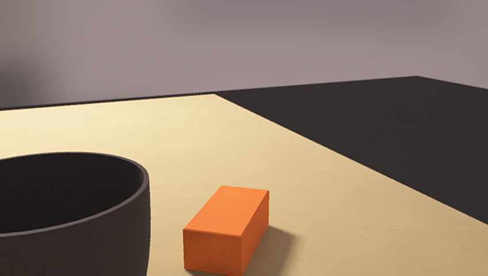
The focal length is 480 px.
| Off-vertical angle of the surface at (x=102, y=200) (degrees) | 3° |
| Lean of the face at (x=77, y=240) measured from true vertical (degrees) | 0° |
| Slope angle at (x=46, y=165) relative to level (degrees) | 90° |
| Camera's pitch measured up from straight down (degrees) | 74° |
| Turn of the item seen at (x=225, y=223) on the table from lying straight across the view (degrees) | 75° |
